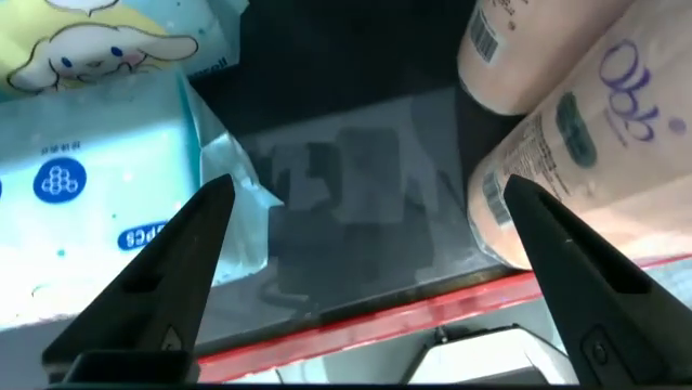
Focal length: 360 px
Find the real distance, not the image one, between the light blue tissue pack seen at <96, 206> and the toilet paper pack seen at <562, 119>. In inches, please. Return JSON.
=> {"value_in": 7.0}
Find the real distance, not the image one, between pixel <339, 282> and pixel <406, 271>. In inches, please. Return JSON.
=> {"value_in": 1.7}
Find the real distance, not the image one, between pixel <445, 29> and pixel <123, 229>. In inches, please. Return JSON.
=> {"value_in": 10.3}
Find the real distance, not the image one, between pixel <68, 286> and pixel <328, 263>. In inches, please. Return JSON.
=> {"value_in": 5.3}
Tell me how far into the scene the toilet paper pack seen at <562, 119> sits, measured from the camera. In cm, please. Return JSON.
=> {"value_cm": 12.3}
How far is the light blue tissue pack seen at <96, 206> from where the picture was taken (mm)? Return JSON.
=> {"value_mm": 140}
